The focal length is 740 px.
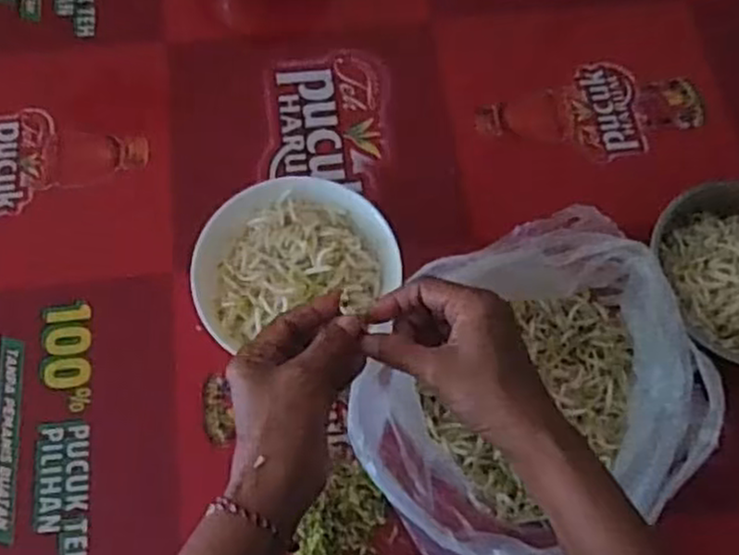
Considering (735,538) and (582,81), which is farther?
(582,81)

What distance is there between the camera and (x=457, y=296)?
0.406m

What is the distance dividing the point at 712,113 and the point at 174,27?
1.575 feet

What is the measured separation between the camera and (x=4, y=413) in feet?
1.679

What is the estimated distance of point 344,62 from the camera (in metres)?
0.639

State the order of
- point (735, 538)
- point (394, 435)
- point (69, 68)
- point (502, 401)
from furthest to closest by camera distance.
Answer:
point (69, 68), point (735, 538), point (394, 435), point (502, 401)

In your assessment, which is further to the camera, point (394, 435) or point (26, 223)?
point (26, 223)

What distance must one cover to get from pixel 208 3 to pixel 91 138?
0.588 feet

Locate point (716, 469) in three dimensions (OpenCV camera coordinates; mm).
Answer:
(253, 140, 552)

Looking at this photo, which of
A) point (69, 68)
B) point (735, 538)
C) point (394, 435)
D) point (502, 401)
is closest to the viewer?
point (502, 401)

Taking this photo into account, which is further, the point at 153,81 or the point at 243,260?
the point at 153,81

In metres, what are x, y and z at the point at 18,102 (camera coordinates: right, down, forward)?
(-0.297, -0.148, 0.608)

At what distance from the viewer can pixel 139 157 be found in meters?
0.594

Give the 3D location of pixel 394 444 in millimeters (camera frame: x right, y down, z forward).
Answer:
(16, 110, 489)

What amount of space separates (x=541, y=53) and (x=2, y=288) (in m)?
0.495

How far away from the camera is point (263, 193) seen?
54.1 centimetres

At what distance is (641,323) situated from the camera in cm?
49.2

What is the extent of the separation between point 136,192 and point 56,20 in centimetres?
19.9

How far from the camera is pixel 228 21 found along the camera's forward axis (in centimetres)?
67.9

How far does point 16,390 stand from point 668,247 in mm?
486

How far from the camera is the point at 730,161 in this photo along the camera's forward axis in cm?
62.3

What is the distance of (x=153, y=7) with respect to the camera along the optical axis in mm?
655

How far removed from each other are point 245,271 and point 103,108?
21.6 cm
